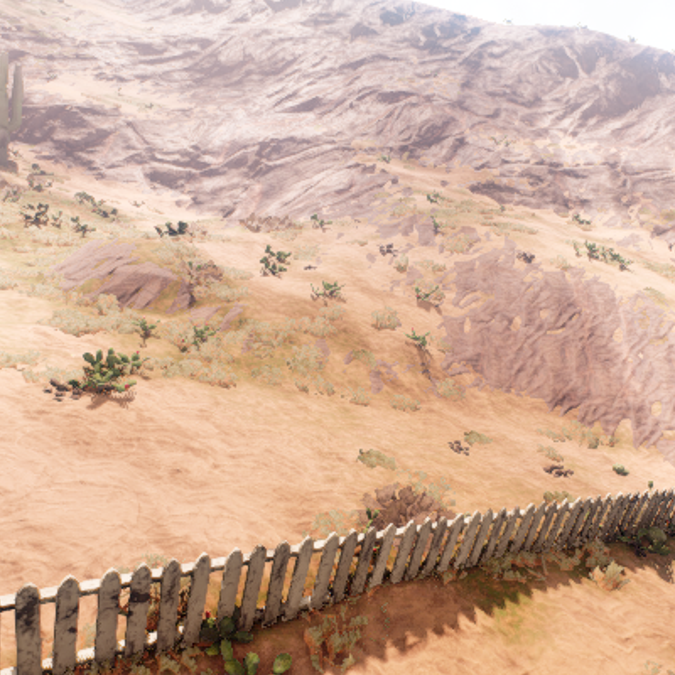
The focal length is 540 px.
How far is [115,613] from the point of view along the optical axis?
4.44 m

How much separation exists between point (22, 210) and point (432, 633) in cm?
2086

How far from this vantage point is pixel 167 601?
4628 millimetres

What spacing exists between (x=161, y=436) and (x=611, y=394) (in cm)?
1145

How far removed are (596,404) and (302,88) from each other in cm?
3535

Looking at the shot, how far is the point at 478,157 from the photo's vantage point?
106ft

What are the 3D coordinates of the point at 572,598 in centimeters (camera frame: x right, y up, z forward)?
(305, -338, 630)

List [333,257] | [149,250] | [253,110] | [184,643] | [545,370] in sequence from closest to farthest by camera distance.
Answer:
[184,643] → [545,370] → [149,250] → [333,257] → [253,110]

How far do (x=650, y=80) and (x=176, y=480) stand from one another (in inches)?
1835

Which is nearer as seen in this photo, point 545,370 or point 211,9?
point 545,370

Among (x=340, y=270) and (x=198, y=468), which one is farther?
(x=340, y=270)

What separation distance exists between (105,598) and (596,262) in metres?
19.0

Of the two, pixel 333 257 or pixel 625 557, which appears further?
pixel 333 257

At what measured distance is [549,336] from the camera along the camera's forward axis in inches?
608

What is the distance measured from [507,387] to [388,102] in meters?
27.4

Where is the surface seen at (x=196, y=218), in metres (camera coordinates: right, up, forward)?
(-7.00, 5.88, 30.14)

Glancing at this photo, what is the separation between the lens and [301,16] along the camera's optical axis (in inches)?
2064

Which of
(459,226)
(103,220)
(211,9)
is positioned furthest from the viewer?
(211,9)

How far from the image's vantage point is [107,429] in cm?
815

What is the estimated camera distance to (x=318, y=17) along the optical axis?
50.6 meters

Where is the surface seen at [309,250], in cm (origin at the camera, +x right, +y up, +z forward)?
(-80, 279, 1894)

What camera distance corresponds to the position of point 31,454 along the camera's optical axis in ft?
23.3

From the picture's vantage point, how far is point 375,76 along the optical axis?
134 ft
